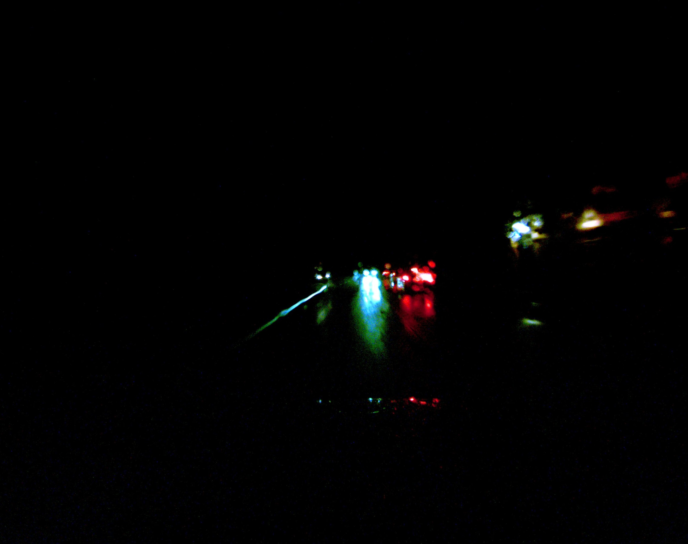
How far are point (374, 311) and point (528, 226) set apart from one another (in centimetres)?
2031

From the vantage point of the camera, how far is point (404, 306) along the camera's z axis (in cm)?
1028

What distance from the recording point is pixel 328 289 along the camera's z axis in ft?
73.7

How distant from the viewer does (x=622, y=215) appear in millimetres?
15604

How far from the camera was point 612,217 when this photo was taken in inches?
626

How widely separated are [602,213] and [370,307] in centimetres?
1793

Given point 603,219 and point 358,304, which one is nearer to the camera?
point 358,304

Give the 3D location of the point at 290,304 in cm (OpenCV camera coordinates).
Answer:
(-270, 148, 1191)

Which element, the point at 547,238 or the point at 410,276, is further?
the point at 547,238

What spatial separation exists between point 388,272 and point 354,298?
2124cm

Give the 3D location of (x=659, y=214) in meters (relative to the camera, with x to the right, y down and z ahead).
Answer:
(19.52, -3.73, 15.03)

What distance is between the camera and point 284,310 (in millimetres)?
10263

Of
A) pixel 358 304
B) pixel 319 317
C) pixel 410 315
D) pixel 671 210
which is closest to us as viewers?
pixel 410 315

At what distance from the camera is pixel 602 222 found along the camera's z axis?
16.1 meters

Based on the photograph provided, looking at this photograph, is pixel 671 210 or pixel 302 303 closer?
pixel 302 303

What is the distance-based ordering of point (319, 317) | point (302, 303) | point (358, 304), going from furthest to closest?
1. point (302, 303)
2. point (358, 304)
3. point (319, 317)

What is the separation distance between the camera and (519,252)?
1033 inches

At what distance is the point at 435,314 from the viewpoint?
331 inches

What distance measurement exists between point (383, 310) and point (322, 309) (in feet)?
9.78

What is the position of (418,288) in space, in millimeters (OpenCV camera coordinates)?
(4745, 858, 15664)

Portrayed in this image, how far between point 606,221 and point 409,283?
13.8 metres

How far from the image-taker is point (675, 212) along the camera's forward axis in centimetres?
1475

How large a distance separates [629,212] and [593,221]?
5.45 feet
